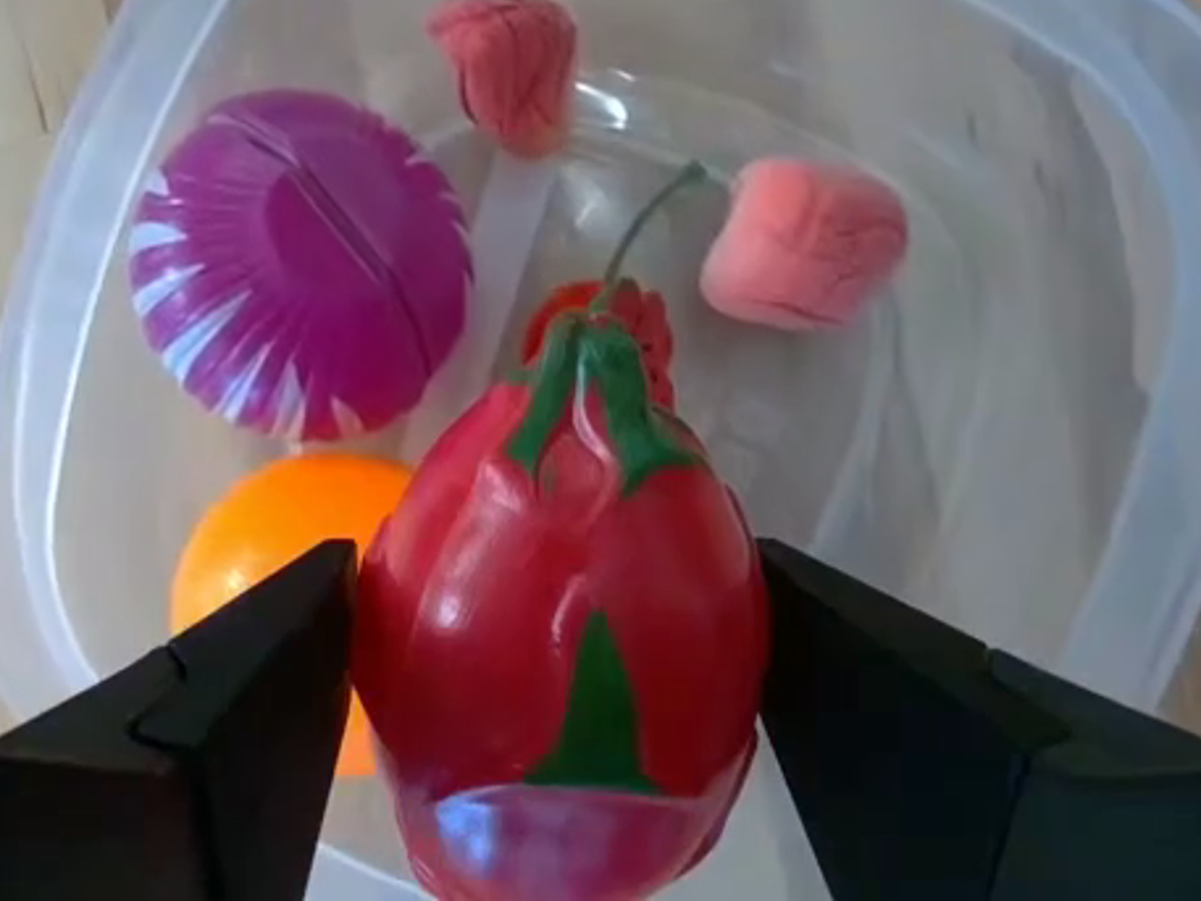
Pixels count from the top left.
**Question:** What's the actual width across the purple white-striped ball at (303, 269) in cm?
**Answer:** Approx. 4.9 cm

**Question:** What depth does the camera see the purple white-striped ball at (303, 269) at in cm?
**Answer:** Approx. 12.0 cm

